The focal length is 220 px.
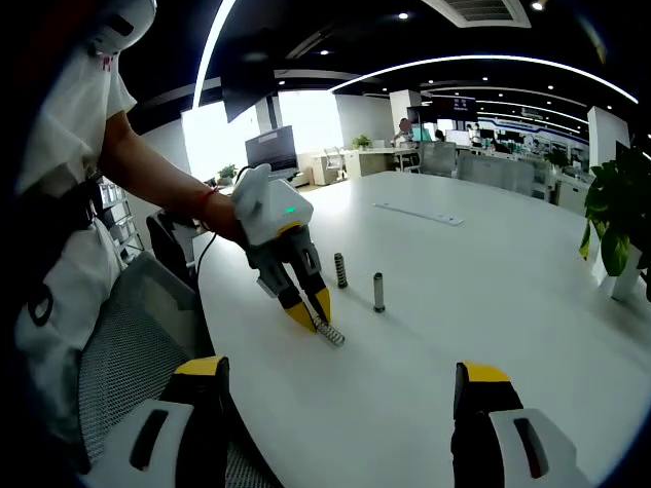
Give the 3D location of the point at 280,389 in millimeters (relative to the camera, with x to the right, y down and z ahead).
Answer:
(-51, 156, 194)

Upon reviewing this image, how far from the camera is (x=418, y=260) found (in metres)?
0.37

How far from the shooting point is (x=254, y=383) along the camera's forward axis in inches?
8.02

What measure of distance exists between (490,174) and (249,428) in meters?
1.26

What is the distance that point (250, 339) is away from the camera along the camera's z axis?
269 mm

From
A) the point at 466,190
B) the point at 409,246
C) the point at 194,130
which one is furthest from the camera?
the point at 194,130

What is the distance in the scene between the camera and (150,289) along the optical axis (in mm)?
285

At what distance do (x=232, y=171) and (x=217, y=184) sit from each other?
305 mm

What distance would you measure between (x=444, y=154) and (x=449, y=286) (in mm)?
2500

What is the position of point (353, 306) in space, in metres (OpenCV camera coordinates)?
(0.039, 0.089, 0.299)

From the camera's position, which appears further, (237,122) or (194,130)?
(237,122)

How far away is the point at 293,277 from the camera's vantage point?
394mm

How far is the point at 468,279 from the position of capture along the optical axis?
296mm

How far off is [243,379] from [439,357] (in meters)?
0.23

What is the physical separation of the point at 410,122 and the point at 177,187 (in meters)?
4.37

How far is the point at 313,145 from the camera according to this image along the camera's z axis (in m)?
4.58

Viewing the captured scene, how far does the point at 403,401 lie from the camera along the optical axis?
160 millimetres

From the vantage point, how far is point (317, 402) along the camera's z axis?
0.581ft

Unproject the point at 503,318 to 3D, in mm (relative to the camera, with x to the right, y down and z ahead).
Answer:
(238, 96, 208)

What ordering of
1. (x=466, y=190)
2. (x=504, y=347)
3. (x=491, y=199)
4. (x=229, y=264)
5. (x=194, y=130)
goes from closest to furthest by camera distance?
1. (x=504, y=347)
2. (x=229, y=264)
3. (x=491, y=199)
4. (x=466, y=190)
5. (x=194, y=130)

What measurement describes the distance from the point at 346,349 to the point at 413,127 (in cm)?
434.5

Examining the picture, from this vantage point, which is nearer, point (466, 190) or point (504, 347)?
point (504, 347)

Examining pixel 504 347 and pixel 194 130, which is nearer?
pixel 504 347
